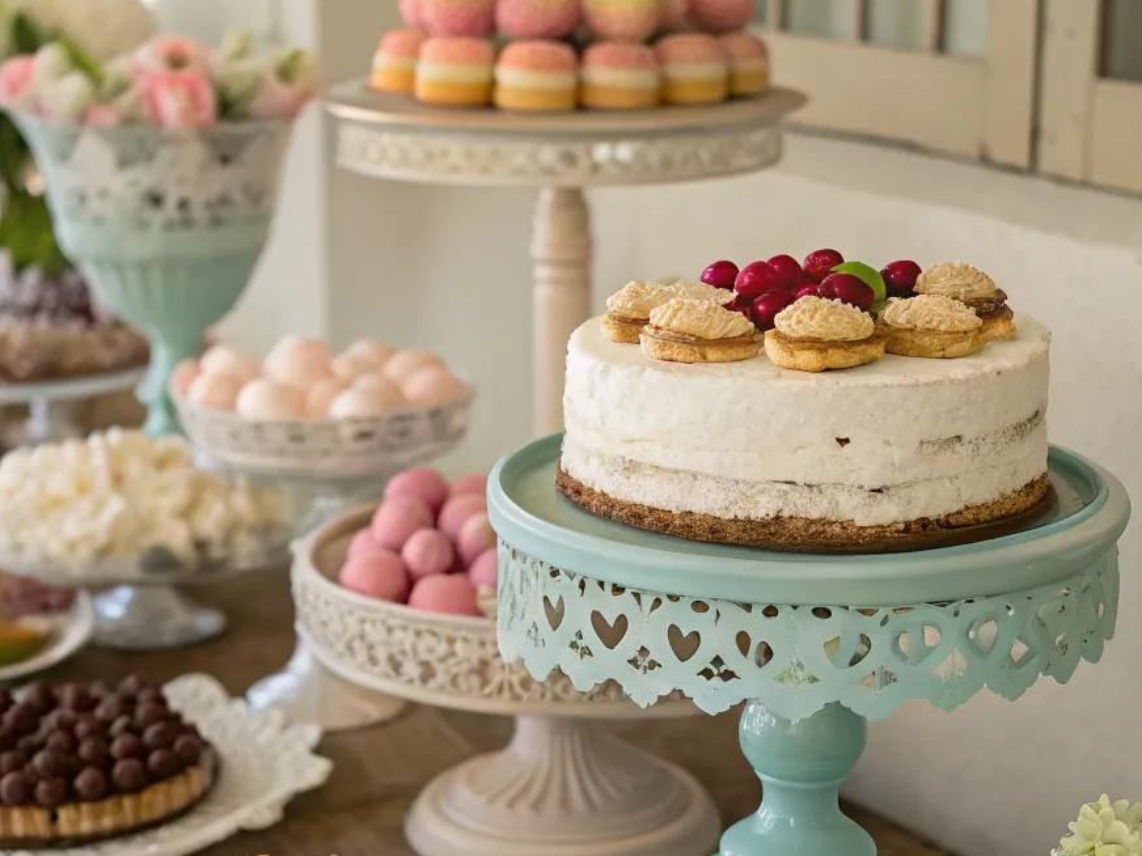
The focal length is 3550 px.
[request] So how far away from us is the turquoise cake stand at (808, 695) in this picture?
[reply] Roughly 5.3ft
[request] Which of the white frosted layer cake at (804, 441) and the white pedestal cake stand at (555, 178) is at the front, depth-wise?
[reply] The white frosted layer cake
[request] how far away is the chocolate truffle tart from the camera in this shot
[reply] Roughly 6.7ft
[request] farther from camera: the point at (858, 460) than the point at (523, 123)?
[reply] No
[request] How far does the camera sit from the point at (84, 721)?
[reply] Roughly 6.9ft
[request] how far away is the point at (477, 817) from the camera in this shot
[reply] Roughly 6.8ft
